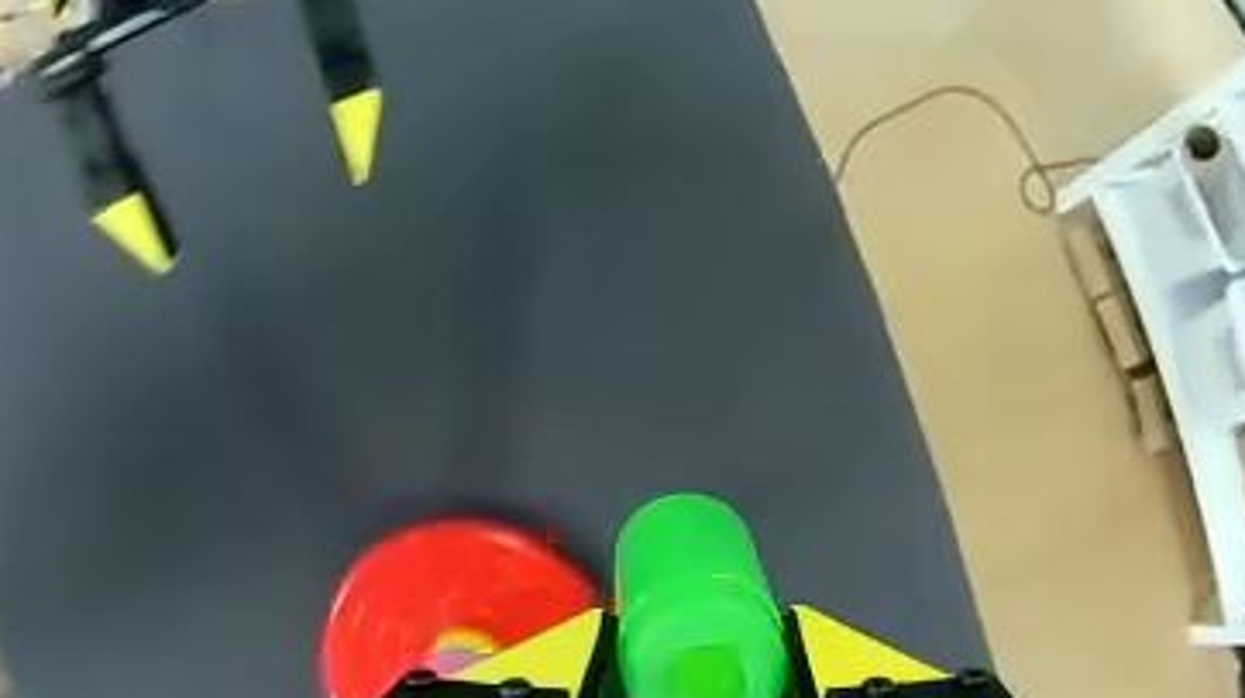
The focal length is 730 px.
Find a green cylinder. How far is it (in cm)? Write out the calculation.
Position in the image: (703, 620)
Edge pixels: (622, 630), (775, 607)
Apparent size = sqrt((775 - 622)^2 + (630 - 607)^2) = 155 px
Physical size: about 2.2 cm
Distance = focal length * physical size / apparent size = 730 * 2.2 / 155 = 10.4 cm
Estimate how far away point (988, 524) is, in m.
1.292
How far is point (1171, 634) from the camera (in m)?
1.347
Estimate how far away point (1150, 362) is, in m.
1.456
